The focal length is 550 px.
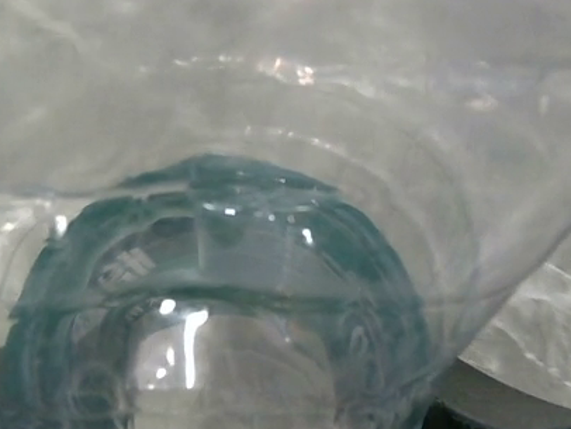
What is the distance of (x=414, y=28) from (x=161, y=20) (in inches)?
5.10

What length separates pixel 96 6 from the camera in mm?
296

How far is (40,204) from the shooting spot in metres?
0.249

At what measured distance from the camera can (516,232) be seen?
232 millimetres

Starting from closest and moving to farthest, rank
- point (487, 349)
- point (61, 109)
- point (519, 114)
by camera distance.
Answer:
point (487, 349), point (519, 114), point (61, 109)

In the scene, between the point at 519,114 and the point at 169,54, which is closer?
the point at 519,114

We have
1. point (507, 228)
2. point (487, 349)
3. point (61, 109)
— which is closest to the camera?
point (487, 349)

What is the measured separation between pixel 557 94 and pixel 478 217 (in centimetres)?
7.3

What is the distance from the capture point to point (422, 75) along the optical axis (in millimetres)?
265

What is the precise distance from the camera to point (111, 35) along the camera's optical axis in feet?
0.942

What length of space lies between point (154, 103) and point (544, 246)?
0.619ft

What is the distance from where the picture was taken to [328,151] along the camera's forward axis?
251 millimetres

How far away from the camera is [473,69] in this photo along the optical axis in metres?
0.265

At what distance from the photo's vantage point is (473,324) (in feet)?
0.717

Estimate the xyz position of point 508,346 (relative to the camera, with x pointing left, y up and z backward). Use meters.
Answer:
(-0.082, -0.049, -0.205)

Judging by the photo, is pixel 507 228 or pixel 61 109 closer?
pixel 507 228

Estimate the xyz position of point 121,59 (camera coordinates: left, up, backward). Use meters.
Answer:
(0.084, 0.079, -0.281)

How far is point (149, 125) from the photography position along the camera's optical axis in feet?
0.864

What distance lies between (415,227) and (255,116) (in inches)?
3.57

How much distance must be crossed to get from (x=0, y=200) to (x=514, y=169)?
0.761ft

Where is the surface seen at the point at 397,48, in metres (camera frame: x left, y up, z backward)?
(-0.054, 0.080, -0.272)

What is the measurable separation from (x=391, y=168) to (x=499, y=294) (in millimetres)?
69
